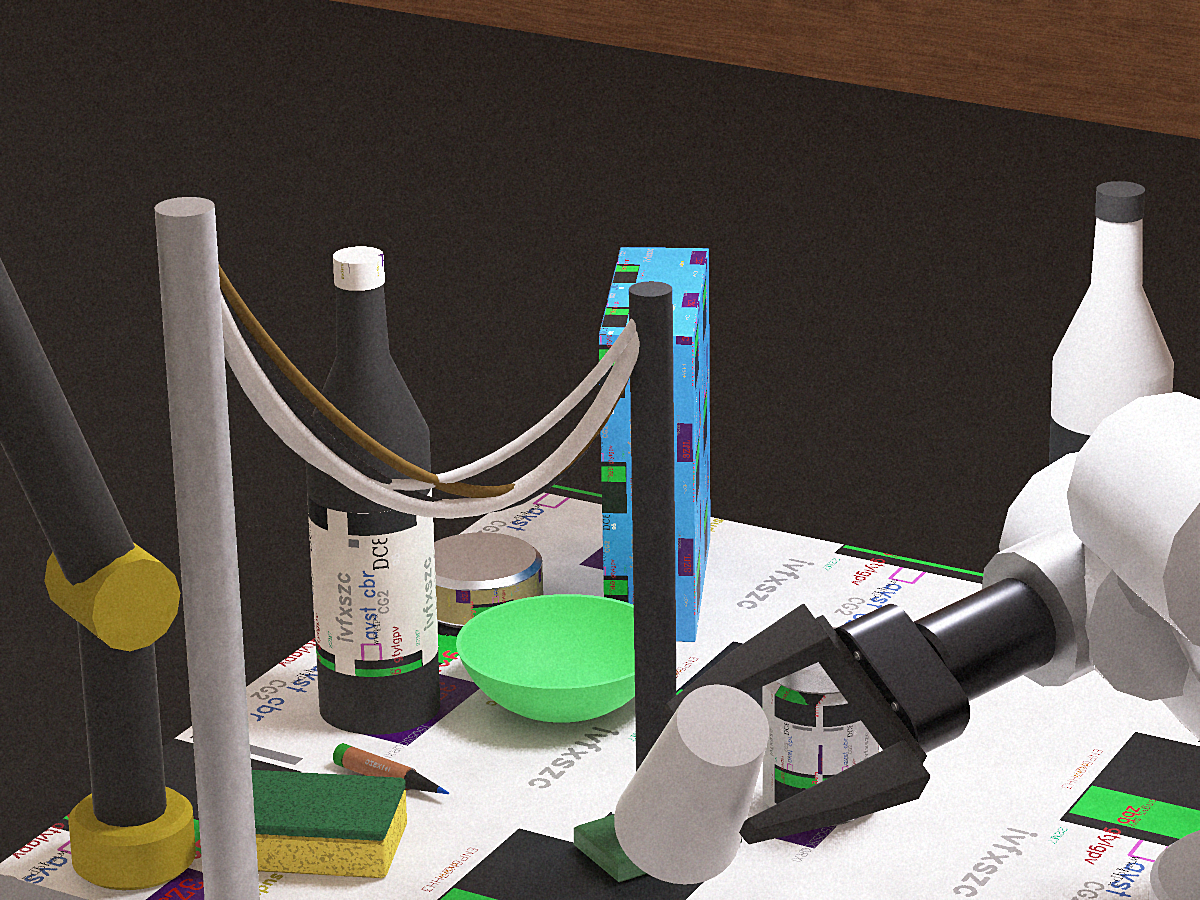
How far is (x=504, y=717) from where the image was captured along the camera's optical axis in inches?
84.26

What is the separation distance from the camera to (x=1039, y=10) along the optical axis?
588.5 cm

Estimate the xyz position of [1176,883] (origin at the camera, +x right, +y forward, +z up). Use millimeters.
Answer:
(314, 1871, -236)

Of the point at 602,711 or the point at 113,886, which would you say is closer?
the point at 113,886

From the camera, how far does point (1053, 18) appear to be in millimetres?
5876

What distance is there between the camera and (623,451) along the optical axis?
2183 mm

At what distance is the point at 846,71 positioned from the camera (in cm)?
613.2

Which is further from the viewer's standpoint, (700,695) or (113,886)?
(113,886)

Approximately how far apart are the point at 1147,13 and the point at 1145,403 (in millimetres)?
4102

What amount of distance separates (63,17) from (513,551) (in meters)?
4.539

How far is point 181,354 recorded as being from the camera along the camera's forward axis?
170.7cm

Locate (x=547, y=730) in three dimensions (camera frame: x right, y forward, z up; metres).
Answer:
(-0.032, 2.123, -0.173)

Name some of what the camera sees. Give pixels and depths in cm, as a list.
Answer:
- cup (694, 787): 169.1 cm
- sponge (327, 822): 195.8 cm

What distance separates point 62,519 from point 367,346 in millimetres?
259

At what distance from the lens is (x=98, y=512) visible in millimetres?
1869

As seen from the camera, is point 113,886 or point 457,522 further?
point 457,522

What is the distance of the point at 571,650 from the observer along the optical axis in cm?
219.6

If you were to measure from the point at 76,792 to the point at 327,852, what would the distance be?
186.3cm
